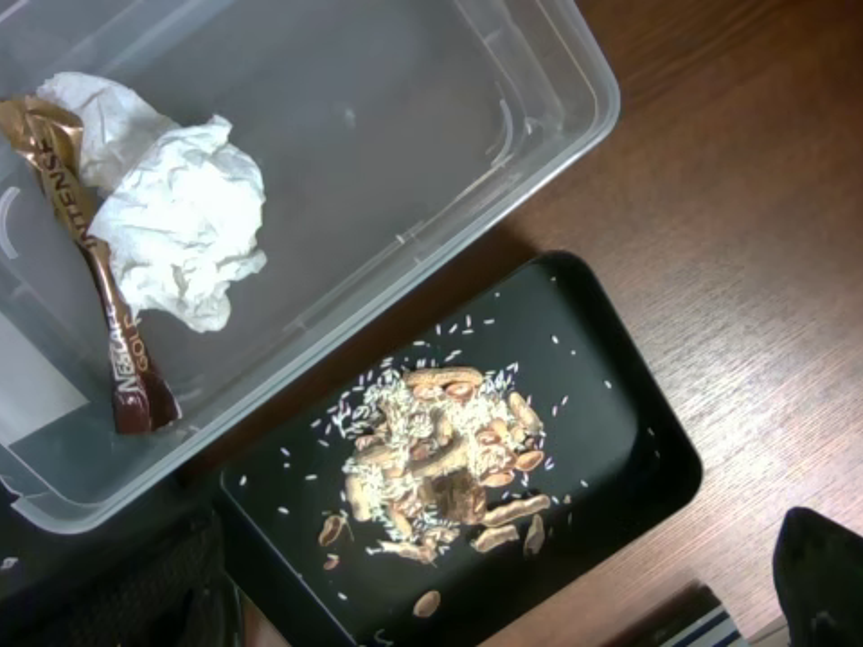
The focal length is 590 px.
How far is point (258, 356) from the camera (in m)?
0.350
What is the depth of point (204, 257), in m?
0.293
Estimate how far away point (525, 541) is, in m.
0.396
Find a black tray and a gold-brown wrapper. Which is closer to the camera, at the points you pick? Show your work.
Black tray: at (617, 446), depth: about 39.8 cm
Gold-brown wrapper: at (42, 128), depth: about 27.1 cm
Comparison: 27.1 < 39.8
Closer: gold-brown wrapper
